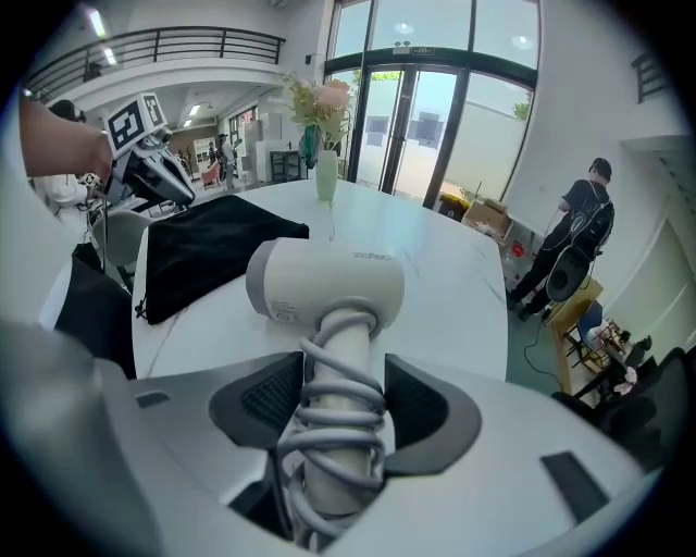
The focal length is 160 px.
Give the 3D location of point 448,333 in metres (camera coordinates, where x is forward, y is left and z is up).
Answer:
(0.159, -0.115, -0.067)

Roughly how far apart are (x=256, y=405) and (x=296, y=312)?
0.072 m

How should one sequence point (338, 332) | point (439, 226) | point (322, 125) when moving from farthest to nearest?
point (439, 226) > point (322, 125) > point (338, 332)

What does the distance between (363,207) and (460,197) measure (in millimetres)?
2366

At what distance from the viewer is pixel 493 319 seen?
177 millimetres

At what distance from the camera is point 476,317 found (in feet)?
0.584

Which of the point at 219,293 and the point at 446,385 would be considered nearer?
the point at 446,385

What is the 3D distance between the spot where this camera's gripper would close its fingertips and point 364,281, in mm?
52

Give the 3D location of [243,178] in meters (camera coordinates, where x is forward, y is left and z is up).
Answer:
(3.483, 2.593, 2.401)

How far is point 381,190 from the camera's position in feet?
9.279

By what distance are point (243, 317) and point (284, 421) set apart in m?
0.113

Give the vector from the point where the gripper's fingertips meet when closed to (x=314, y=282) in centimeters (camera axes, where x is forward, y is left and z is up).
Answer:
(0.4, 1.3, 4.7)

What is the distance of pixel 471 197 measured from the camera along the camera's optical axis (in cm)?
189.3

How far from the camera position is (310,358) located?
0.292 feet

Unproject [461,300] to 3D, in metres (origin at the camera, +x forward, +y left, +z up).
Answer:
(0.198, -0.161, -0.038)

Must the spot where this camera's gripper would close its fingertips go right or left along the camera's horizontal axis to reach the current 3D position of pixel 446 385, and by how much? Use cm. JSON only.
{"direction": "right", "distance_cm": 4.7}

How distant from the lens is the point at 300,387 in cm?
8.9

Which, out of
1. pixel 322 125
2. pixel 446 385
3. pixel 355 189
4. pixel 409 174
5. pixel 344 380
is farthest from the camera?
pixel 409 174

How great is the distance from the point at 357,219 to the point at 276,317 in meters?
0.288

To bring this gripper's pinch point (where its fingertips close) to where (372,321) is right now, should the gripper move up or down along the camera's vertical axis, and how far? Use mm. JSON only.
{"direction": "up", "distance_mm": 20}

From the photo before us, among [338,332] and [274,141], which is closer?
[338,332]

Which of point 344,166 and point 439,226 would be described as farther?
point 344,166

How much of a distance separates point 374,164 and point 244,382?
336.0 cm

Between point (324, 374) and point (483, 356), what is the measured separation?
0.177m

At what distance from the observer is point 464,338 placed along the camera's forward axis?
0.505 ft

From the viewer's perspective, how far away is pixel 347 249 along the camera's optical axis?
123mm

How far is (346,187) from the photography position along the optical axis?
1.845 feet
